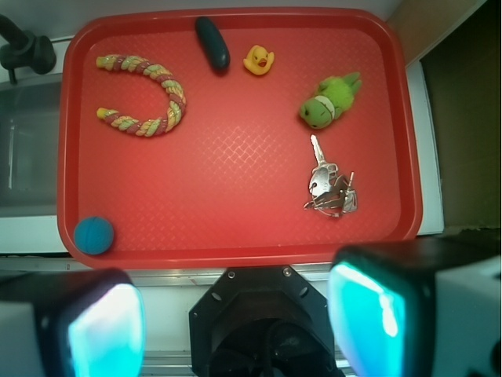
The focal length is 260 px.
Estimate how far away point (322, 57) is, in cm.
31.4
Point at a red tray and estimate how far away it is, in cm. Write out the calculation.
Position in the image: (236, 235)
Edge pixels: (60, 143), (412, 131)
Span in pixels = sqrt((412 - 60)^2 + (143 - 131)^2) = 352 px
Actual span ≈ 41.2 cm
Distance from the camera = focal length * actual span / span in pixels = 260 * 41.2 / 352 = 30.4 cm
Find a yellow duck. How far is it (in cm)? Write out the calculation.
Position in the image: (259, 60)
Edge pixels: (252, 72), (265, 48)
Span in pixels = sqrt((265 - 252)^2 + (72 - 48)^2) = 27 px
Actual span ≈ 3.0 cm
Distance from the camera = focal length * actual span / span in pixels = 260 * 3.0 / 27 = 28.9 cm
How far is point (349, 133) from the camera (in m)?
0.307
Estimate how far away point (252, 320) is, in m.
0.212
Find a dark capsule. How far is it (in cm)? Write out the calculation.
Position in the image: (212, 44)
Edge pixels: (202, 48), (223, 39)
Span in pixels = sqrt((223 - 202)^2 + (48 - 39)^2) = 23 px
Actual span ≈ 2.7 cm
Distance from the camera = focal length * actual span / span in pixels = 260 * 2.7 / 23 = 30.5 cm
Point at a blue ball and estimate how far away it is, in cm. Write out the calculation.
Position in the image: (94, 235)
Edge pixels: (74, 236), (113, 236)
Span in pixels = 113 - 74 = 39 px
Actual span ≈ 4.2 cm
Distance from the camera = focal length * actual span / span in pixels = 260 * 4.2 / 39 = 28.0 cm
